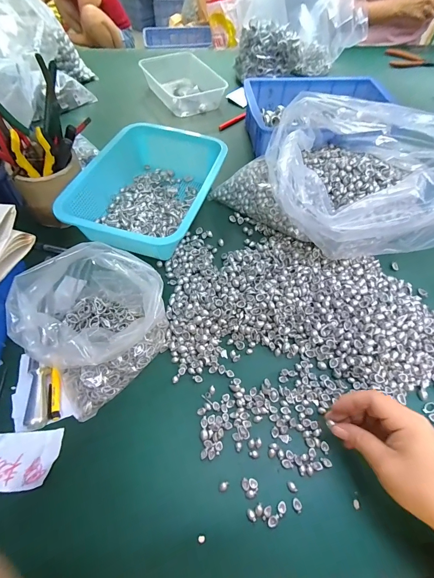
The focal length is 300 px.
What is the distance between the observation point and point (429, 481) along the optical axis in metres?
0.241

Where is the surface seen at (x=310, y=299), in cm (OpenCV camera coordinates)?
(13.2, 1.4, 42.0)

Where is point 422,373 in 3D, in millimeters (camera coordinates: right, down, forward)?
(252, 103, 365)

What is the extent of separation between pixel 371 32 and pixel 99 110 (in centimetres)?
102.7

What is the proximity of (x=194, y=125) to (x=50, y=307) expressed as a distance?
1.715 feet

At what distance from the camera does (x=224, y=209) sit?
20.76 inches

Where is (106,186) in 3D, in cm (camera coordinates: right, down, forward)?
(-18.7, -17.3, 50.4)

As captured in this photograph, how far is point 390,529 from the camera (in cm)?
28.4

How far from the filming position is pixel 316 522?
285mm

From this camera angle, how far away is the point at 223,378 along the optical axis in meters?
0.361

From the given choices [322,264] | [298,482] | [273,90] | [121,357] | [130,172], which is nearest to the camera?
[298,482]

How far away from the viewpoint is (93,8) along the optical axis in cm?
197.7

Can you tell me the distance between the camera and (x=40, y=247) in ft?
1.505

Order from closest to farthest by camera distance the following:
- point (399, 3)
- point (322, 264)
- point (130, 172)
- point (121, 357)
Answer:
point (121, 357) → point (322, 264) → point (130, 172) → point (399, 3)

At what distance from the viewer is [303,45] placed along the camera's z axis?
0.752 meters

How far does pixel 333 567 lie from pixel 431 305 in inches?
13.55

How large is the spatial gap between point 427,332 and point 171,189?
17.91 inches

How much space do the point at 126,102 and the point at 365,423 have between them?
2.716ft

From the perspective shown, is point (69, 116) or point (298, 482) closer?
point (298, 482)

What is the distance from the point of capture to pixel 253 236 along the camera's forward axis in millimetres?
500

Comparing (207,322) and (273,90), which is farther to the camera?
(273,90)

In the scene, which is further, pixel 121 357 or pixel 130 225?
pixel 130 225

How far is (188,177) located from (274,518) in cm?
52.7
